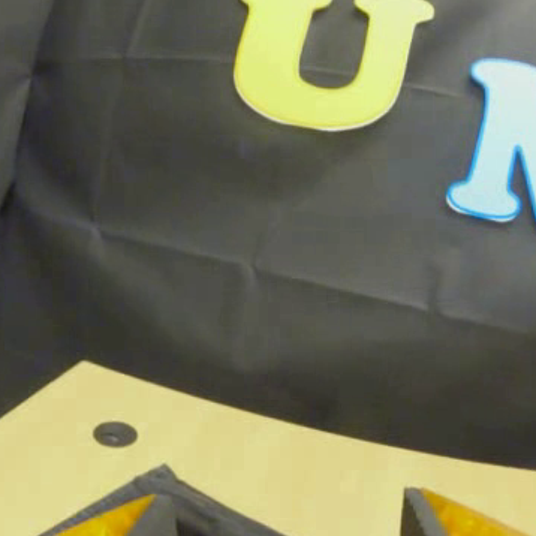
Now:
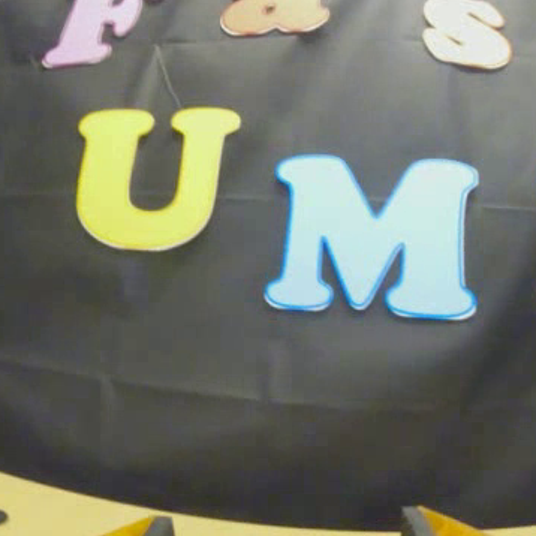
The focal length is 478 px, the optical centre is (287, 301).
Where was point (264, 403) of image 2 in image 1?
[432, 317]
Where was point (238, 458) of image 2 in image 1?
[390, 373]
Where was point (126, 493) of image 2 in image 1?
[261, 401]
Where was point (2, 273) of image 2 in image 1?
[130, 146]
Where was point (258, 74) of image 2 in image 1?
out of view
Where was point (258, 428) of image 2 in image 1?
[419, 343]
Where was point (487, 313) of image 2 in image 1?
out of view
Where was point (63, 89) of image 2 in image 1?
out of view
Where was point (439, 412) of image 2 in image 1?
out of view
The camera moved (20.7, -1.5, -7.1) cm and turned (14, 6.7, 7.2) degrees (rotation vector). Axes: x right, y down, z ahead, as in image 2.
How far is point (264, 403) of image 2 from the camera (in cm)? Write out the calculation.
Same point in image 1: (432, 317)
Lens distortion: too large to triangulate
Estimated depth ≈ 83.8 cm
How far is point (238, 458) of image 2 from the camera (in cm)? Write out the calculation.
Same point in image 1: (390, 373)
Lens distortion: too large to triangulate
Estimated depth ≈ 84.2 cm
